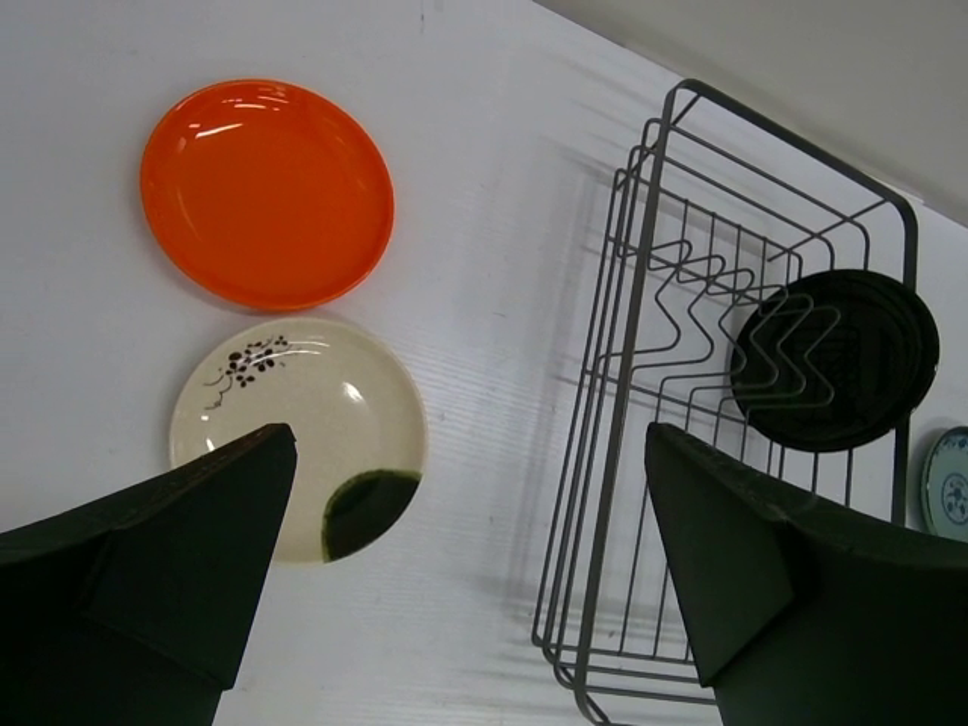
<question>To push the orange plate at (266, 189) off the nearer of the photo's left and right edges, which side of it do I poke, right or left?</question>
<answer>Right.</answer>
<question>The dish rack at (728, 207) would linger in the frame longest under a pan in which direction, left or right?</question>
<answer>Right.</answer>
